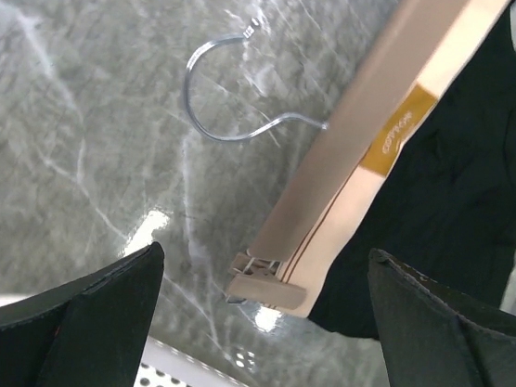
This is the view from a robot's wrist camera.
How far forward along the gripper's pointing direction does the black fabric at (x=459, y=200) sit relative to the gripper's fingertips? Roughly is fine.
About 12 centimeters.
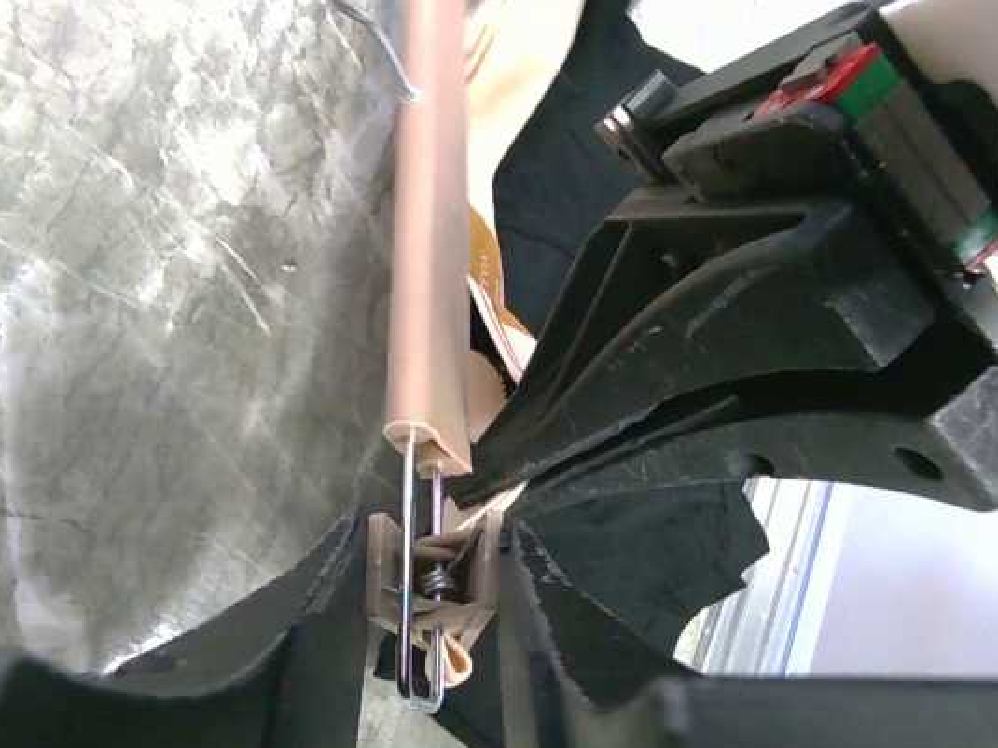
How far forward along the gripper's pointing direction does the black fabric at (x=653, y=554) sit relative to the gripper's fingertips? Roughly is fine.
About 9 centimeters.
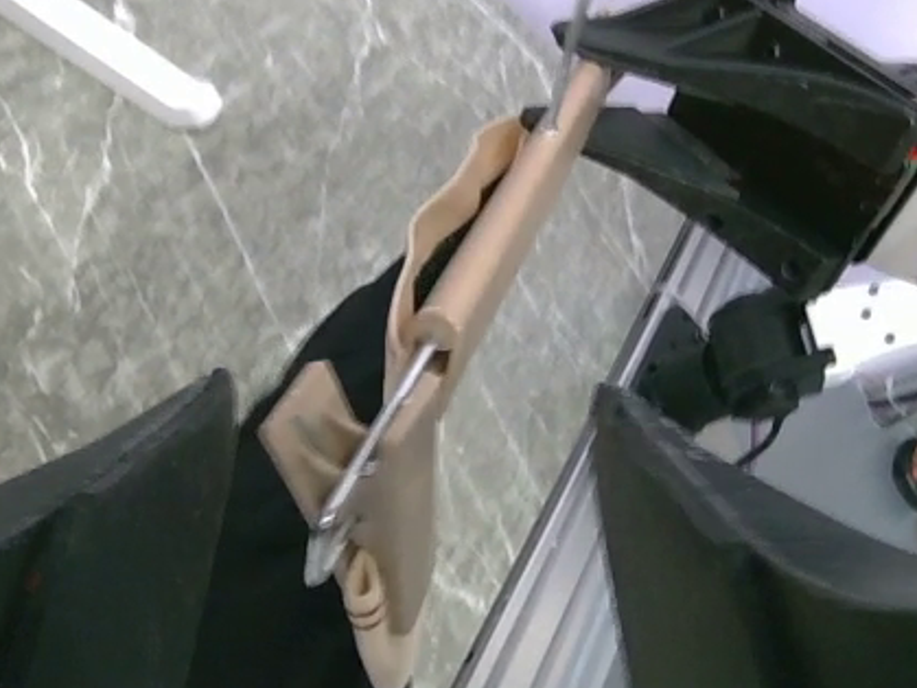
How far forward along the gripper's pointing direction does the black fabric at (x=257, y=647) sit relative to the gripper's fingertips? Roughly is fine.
About 5 centimeters.
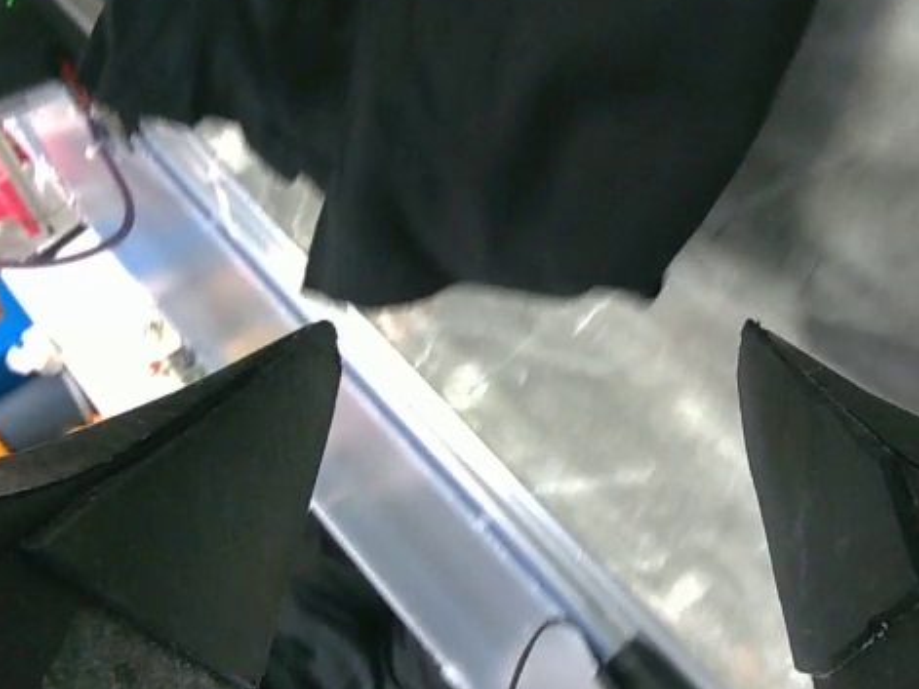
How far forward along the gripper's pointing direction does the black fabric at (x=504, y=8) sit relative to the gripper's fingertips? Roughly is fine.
About 4 centimeters.
